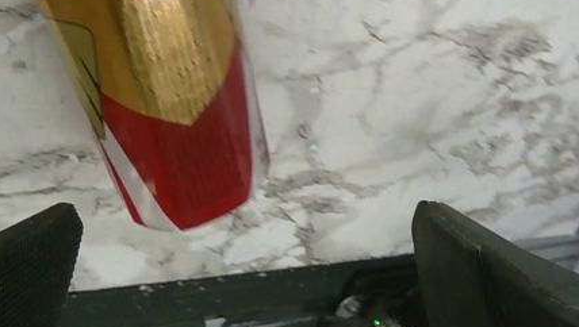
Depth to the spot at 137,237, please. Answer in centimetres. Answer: Estimated at 33.8 centimetres.
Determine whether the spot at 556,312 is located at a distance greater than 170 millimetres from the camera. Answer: No
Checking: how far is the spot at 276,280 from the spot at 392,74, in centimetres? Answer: 18.3 centimetres
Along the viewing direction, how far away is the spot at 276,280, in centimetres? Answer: I'd say 44.5 centimetres.
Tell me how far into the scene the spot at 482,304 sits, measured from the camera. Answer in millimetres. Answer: It's 106 millimetres away.
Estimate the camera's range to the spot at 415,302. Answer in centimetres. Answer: I'd estimate 54.4 centimetres.
